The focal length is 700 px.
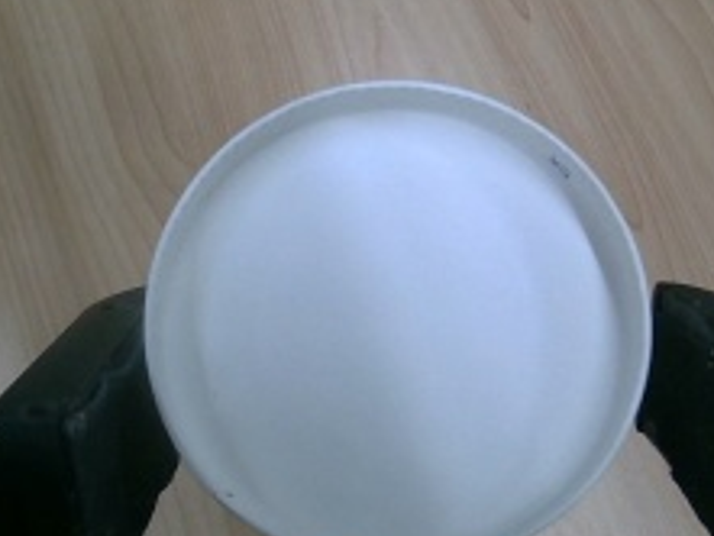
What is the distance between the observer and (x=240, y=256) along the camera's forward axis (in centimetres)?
7.7

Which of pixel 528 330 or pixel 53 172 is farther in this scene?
pixel 53 172

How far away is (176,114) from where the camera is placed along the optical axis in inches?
11.22

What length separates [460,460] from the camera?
85 mm

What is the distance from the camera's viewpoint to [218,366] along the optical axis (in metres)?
0.075

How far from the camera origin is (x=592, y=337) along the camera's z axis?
75mm

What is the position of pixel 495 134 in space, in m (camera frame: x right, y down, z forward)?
(0.015, -0.015, 0.079)

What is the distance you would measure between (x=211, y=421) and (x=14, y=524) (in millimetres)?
21

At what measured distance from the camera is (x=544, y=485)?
8.3 cm

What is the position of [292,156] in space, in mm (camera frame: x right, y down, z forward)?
(-7, -12, 79)

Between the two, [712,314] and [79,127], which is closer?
[712,314]

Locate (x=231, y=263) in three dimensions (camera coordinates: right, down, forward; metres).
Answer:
(-0.014, 0.000, 0.077)

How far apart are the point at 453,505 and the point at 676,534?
0.197 metres

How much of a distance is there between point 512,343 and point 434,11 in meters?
0.248

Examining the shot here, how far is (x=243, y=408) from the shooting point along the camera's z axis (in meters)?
0.074

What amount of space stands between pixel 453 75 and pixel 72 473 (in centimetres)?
25.1

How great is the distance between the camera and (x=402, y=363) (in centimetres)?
7.5

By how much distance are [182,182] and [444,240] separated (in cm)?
21.7

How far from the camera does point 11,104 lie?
0.287 m

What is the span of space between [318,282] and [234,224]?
0.037 feet

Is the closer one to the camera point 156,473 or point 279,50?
point 156,473
